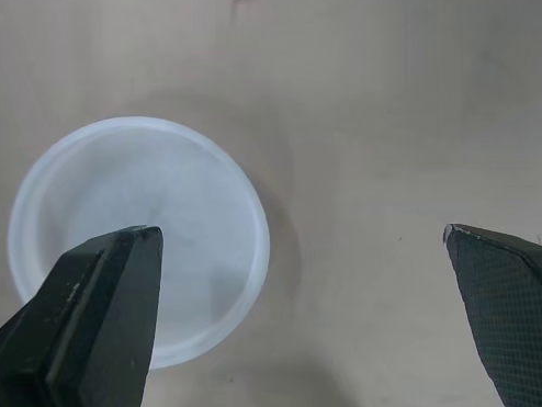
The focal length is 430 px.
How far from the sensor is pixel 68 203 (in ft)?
0.388

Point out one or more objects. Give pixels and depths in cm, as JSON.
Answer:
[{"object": "lid", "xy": [151, 181], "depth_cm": 12.0}]

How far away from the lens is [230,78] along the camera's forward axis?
0.120 meters

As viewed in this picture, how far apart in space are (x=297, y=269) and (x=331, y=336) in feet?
0.075

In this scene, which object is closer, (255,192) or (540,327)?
(540,327)

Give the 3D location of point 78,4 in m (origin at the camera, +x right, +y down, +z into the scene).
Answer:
(-0.054, -0.055, 0.117)

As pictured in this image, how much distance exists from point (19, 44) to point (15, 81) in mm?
11

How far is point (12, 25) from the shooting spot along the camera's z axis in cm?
11.7

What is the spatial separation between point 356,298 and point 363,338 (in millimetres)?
12

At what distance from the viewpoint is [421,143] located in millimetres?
124

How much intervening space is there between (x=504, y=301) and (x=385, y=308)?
0.165 feet

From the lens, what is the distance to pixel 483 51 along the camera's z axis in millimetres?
121

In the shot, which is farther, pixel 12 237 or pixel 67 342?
pixel 12 237

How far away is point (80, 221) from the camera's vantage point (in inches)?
4.68

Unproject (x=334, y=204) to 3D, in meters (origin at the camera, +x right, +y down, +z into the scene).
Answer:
(0.018, 0.000, 0.125)

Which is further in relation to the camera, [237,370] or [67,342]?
[237,370]

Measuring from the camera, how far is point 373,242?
0.126 metres

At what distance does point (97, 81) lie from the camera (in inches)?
4.66
